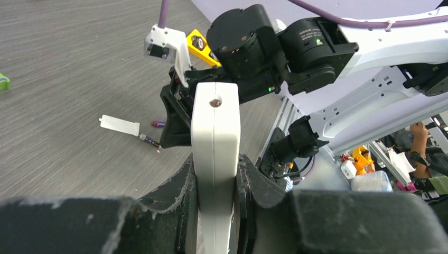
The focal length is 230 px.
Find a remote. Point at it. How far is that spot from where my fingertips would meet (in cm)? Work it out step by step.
Where the fingertips would meet: pixel (219, 155), depth ≈ 14.9 cm
Remote: pixel (215, 137), depth ≈ 9.0 cm
Forward = object depth - fingertip depth = 9.0 - 14.9 = -5.9 cm
Right of the fingertips ≈ 0.0 cm
Down from the fingertips ≈ -1.4 cm
Straight-line distance = √(forward² + right² + down²) = √((-5.9)² + 0.0² + (-1.4)²) = 6.1 cm
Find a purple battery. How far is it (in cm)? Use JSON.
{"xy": [158, 124], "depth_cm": 43.1}
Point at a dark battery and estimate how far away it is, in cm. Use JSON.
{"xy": [149, 140], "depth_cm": 40.4}
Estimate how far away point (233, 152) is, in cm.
9.5
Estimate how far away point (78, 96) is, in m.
0.37
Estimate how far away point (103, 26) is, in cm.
46.8
